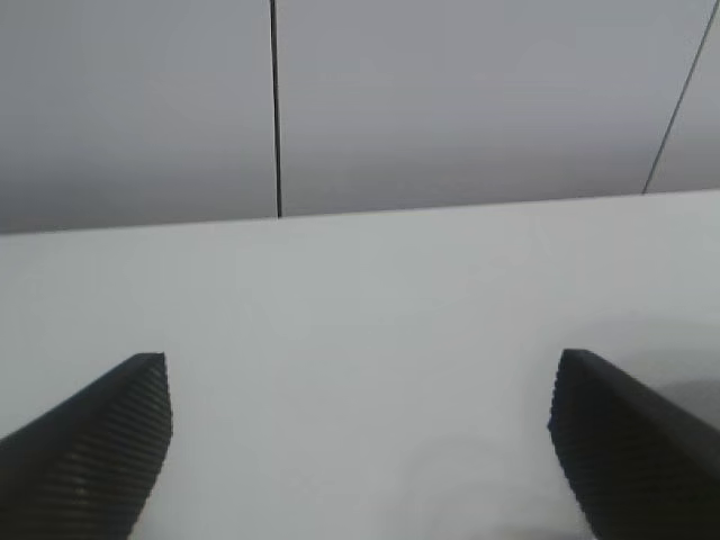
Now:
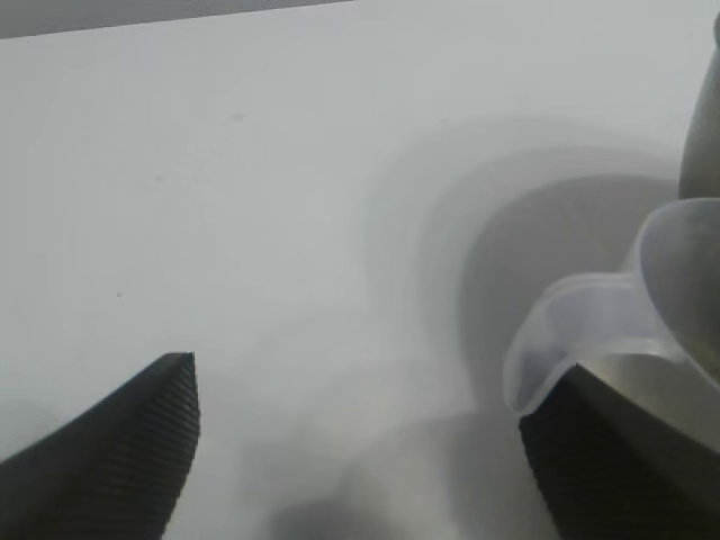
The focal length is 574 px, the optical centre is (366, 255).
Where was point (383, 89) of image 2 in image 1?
[584, 277]
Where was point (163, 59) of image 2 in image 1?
[429, 237]
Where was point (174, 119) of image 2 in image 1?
[431, 283]
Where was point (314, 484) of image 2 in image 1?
out of view
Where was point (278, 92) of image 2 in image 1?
[503, 271]
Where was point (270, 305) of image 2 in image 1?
[475, 425]
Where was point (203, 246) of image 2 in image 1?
[437, 376]
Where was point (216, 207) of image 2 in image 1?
[449, 350]
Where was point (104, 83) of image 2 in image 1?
[390, 252]
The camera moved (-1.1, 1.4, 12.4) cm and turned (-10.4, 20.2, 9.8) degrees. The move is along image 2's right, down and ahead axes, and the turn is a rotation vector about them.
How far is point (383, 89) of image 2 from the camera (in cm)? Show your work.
Match in image 1: (584, 277)
Lens distortion: small
Corrected for the turn = (584, 277) rotated by (10.4, -20.2, -9.8) degrees = (366, 155)
Disparity in y = 155 - 89 = 66 px
Pixels from centre = 155 - 255 = -100 px
Depth = (focal length × move down - pixels from centre × move ahead) / disparity = (574 × 1.4 - (-100) × 12.4) / 66 = (803.6 - (-1240)) / 66 = 2043.6 / 66 = 31.0 cm
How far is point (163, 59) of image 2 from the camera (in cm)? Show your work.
Match in image 1: (429, 237)
Lens distortion: small
Corrected for the turn = (429, 237) rotated by (10.4, -20.2, -9.8) degrees = (209, 135)
Disparity in y = 135 - 59 = 76 px
Pixels from centre = 135 - 255 = -120 px
Depth = (focal length × move down - pixels from centre × move ahead) / disparity = (574 × 1.4 - (-120) × 12.4) / 76 = (803.6 - (-1488)) / 76 = 2291.6 / 76 = 30.2 cm
